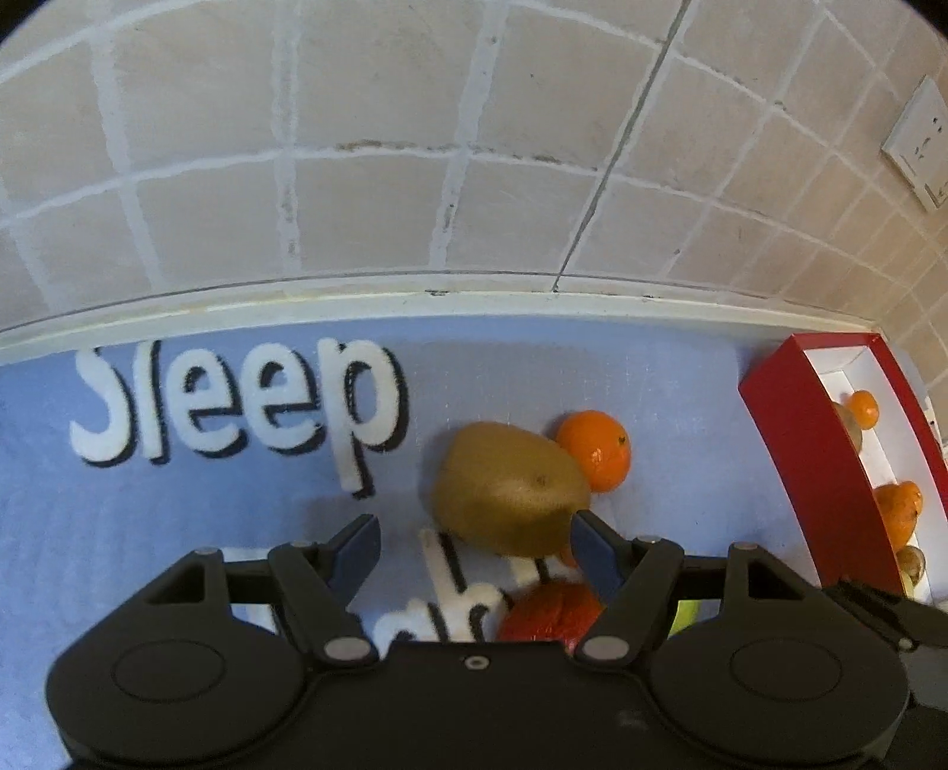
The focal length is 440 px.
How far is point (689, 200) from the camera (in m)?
0.206
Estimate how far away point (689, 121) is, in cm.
15.9
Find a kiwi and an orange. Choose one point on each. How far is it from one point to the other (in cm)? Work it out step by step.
Kiwi: pixel (510, 492), depth ≈ 16.3 cm
Orange: pixel (596, 451), depth ≈ 19.7 cm
Gap in the image plane ≈ 4.4 cm
Depth gap = 19.7 - 16.3 = 3.4 cm
Total distance = √(gap in the image plane² + depth gap²) = √(4.4² + 3.4²) = 5.6 cm
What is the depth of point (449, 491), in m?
0.169
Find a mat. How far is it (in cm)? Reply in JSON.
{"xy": [178, 504], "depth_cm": 15.8}
